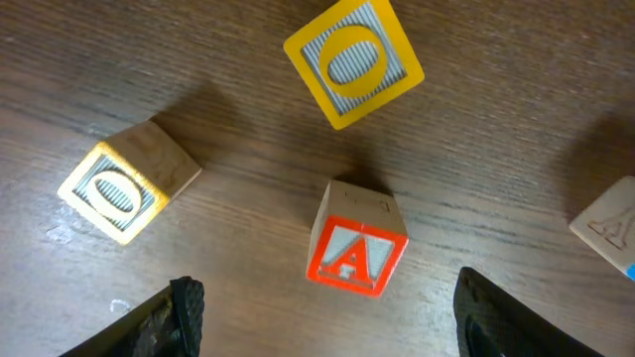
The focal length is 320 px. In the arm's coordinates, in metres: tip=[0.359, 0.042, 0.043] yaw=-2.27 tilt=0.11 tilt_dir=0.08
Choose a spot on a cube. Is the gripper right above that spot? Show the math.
Cube: at (358, 232)
Going straight down, the gripper lands at: (319, 249)
Gap right in the picture ≈ 0.014 m
Gap up in the picture ≈ 0.009 m
Picture right, in the arm's axes = (cos(yaw), sin(yaw)) = (cos(-2.27), sin(-2.27)) = (-0.644, -0.765)
Picture up, in the arm's axes = (-sin(yaw), cos(yaw)) = (0.765, -0.644)
Move = gap right × picture right + gap up × picture up = 0.014 × (-0.644, -0.765) + 0.009 × (0.765, -0.644) = (-0.002, -0.017) m
Goal = tip + move = (0.359, 0.042) + (-0.002, -0.017) = (0.357, 0.025) m
Length of the move = √((-0.002)² + (-0.017)²) = 0.017 m
Lined up (within 0.02 m)? 0.017 < 0.02, so yes
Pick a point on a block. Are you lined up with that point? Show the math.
Block: at (349, 51)
Going straight down, the gripper lands at: (319, 249)
Gap right in the picture ≈ 0.008 m
Gap up in the picture ≈ 0.067 m
Picture right, in the arm's axes = (cos(yaw), sin(yaw)) = (cos(-2.27), sin(-2.27)) = (-0.644, -0.765)
Picture up, in the arm's axes = (-sin(yaw), cos(yaw)) = (0.765, -0.644)
Move = gap right × picture right + gap up × picture up = 0.008 × (-0.644, -0.765) + 0.067 × (0.765, -0.644) = (0.046, -0.049) m
Goal = tip + move = (0.359, 0.042) + (0.046, -0.049) = (0.405, -0.007) m
Length of the move = √(0.046² + (-0.049)²) = 0.067 m
Lined up (within 0.02 m)? 0.067 ≥ 0.02, so no
